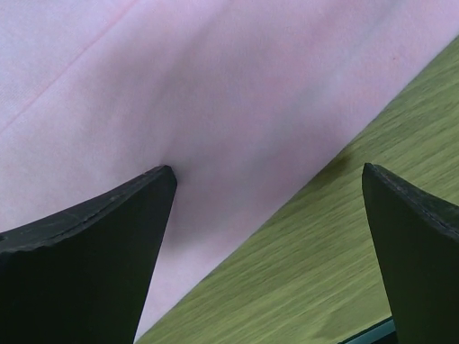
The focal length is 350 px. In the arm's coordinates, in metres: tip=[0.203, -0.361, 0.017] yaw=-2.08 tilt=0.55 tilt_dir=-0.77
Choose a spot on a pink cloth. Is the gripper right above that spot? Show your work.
Pink cloth: pixel (225, 47)
Going straight down, the gripper lands at: (264, 163)
Offset right in the image ≈ -0.014 m
Offset up in the image ≈ 0.052 m
Image right, in the arm's axes = (cos(yaw), sin(yaw)) = (cos(-2.08), sin(-2.08)) = (-0.487, -0.873)
Image up, in the arm's axes = (-sin(yaw), cos(yaw)) = (0.873, -0.487)
Move = offset right × image right + offset up × image up = -0.014 × (-0.487, -0.873) + 0.052 × (0.873, -0.487) = (0.052, -0.013) m
Goal = tip + move = (0.203, -0.361) + (0.052, -0.013) = (0.255, -0.374) m
Length of the move = √(0.052² + (-0.013)²) = 0.054 m
Lined up (within 0.02 m)? 0.054 ≥ 0.02, so no
